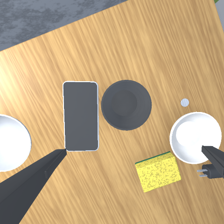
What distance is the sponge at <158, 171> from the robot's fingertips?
25.6 cm.
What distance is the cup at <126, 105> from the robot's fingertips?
24.3 cm.
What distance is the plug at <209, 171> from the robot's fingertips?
31.4 cm.
